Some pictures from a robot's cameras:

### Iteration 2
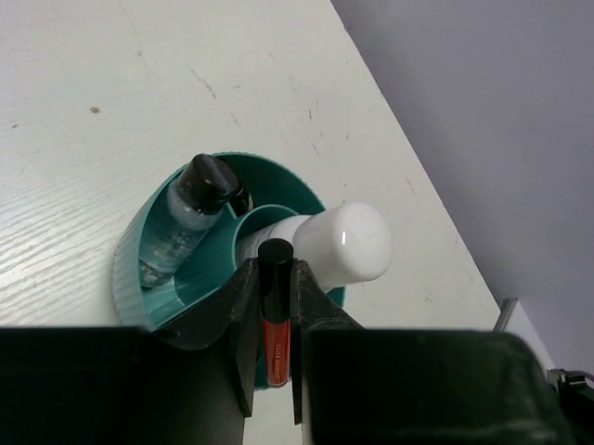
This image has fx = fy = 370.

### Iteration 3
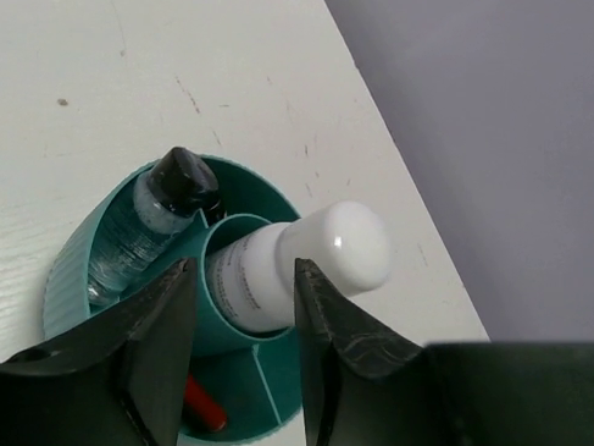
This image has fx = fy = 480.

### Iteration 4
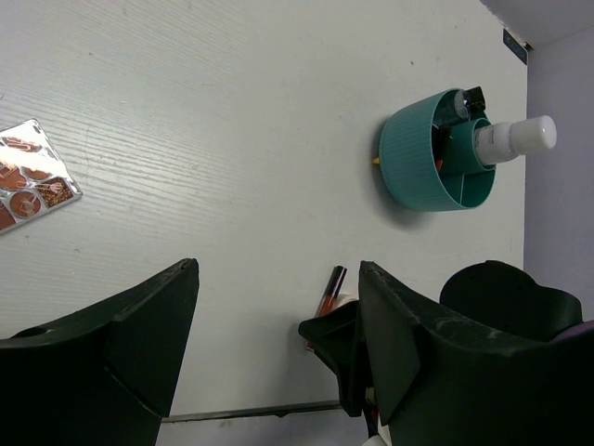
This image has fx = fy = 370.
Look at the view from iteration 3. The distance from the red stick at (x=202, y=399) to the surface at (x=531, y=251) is 48 centimetres.
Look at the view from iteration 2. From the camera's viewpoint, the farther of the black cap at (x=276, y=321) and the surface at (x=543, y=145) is the surface at (x=543, y=145).
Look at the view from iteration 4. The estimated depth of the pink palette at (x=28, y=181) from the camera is 27 centimetres.
